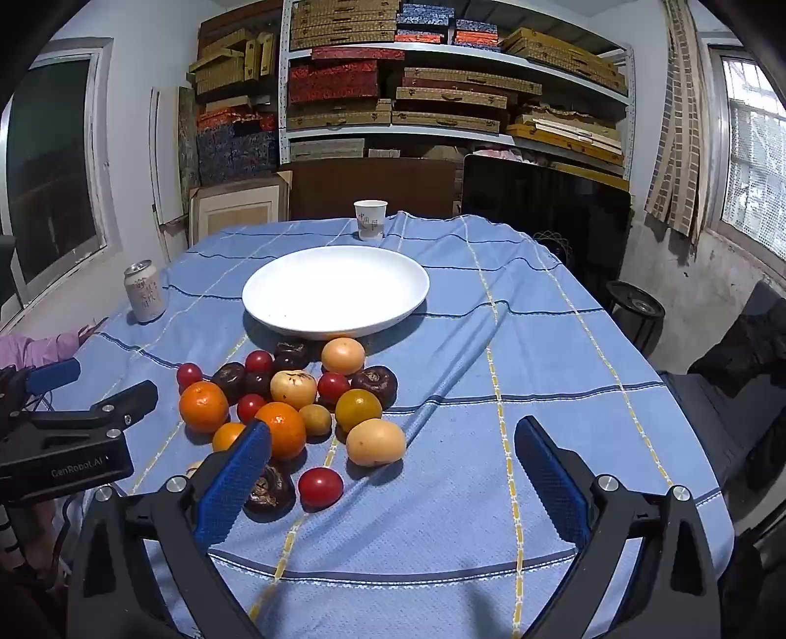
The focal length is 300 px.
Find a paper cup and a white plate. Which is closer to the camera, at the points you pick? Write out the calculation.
Paper cup: at (369, 212), depth ≈ 60.2 cm
White plate: at (325, 291), depth ≈ 43.4 cm
Compare the depths: 43.4 < 60.2
Answer: white plate
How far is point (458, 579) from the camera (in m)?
0.138
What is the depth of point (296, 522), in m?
0.171
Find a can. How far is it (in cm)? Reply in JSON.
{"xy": [140, 278], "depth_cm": 33.4}
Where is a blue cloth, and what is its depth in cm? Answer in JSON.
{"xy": [413, 555], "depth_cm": 15.5}
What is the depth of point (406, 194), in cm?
137.0
